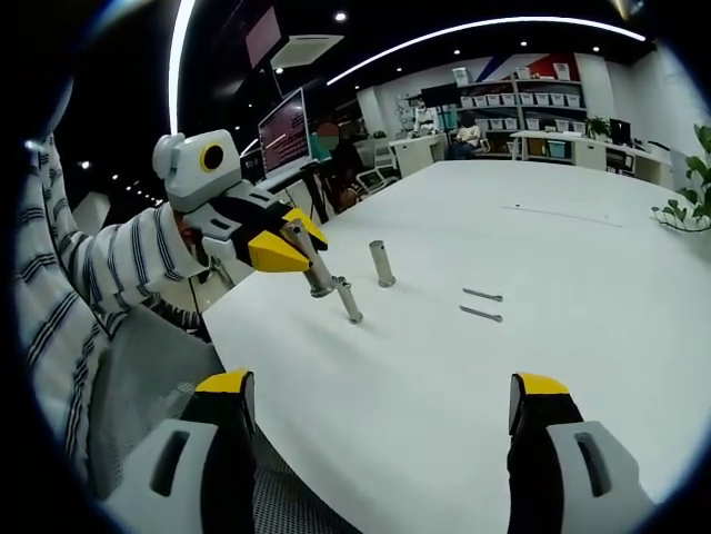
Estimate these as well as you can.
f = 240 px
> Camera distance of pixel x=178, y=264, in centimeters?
19.4 cm
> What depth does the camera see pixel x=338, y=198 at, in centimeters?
224.9 cm
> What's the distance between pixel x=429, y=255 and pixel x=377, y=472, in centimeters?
31.3 cm
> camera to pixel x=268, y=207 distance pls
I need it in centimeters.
19.4 cm
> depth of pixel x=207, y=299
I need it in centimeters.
236.6 cm
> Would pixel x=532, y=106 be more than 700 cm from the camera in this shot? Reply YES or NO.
NO
